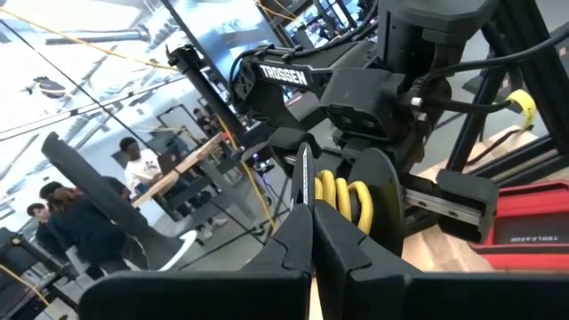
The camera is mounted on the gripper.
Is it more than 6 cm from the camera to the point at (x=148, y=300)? no
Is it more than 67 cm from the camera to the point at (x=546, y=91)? no
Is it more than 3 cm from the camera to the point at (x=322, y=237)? yes
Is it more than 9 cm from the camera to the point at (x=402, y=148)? yes
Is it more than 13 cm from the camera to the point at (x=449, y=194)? yes
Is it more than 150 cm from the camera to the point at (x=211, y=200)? yes
